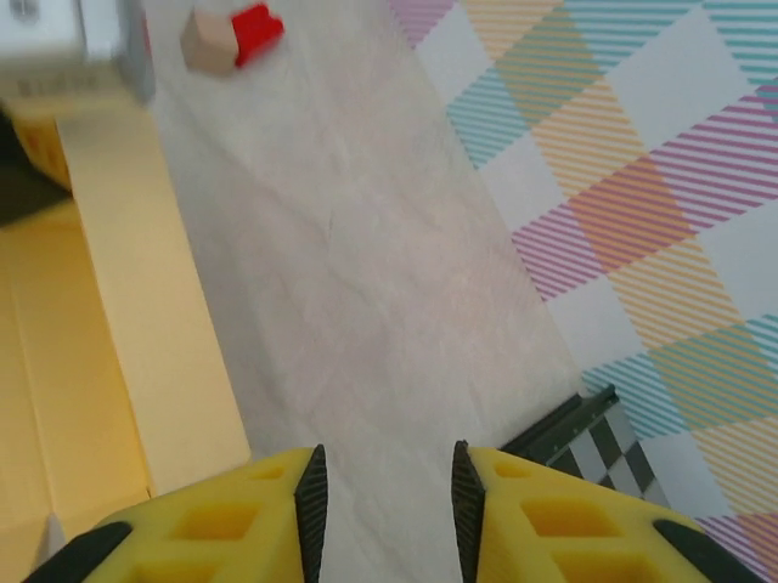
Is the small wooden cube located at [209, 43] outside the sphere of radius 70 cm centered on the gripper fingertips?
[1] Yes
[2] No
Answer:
[2] No
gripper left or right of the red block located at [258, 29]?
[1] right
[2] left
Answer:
[1] right
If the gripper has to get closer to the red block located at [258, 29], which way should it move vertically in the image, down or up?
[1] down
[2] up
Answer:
[2] up
